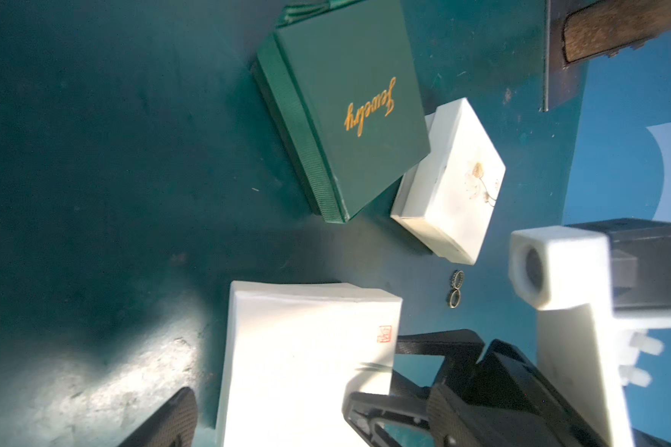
(1) Would the white box at (446, 197) be left of centre in a horizontally flipped copy of this image?
Solution: yes
(2) If someone blew on the white box at (446, 197) from the side facing away from the middle of the photo, which way would it drift in the image, left or right?
Solution: left
